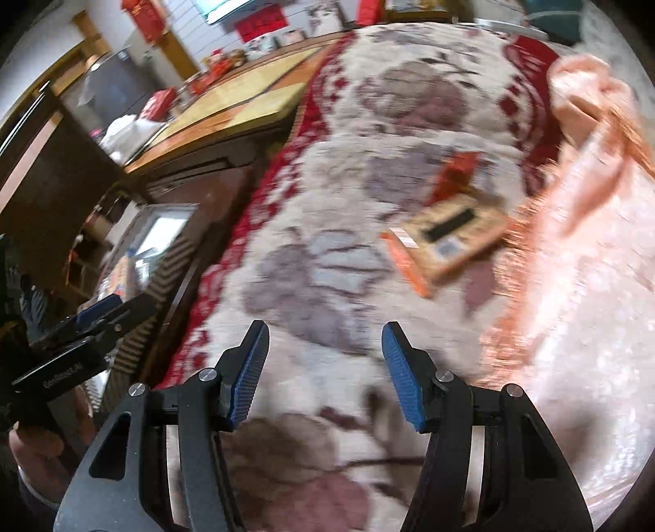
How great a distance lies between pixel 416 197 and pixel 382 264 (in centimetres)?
8.7

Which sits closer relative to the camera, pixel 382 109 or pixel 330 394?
pixel 330 394

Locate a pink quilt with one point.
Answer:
(581, 229)

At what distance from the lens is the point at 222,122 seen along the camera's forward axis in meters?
0.550

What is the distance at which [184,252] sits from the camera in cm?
29.2

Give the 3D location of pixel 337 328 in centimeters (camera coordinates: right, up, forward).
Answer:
(0.9, -4.5, 18.2)

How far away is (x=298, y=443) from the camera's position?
159mm

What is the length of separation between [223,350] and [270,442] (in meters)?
0.104

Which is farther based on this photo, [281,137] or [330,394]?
[281,137]

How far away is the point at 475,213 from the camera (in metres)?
0.196

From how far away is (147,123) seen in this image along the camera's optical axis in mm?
1022

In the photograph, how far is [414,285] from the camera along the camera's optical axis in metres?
0.196

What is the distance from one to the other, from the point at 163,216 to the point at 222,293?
0.277m

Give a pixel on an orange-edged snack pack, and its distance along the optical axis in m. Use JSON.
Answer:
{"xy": [450, 242], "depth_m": 0.189}

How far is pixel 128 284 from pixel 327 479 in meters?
0.316

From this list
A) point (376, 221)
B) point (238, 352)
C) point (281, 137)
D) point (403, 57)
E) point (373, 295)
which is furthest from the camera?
point (281, 137)

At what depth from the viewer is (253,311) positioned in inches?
8.73

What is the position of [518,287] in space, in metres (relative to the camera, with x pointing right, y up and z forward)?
(0.161, -0.017, 0.164)

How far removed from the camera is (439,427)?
55 mm

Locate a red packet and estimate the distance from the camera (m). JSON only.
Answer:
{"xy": [457, 172], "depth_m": 0.189}
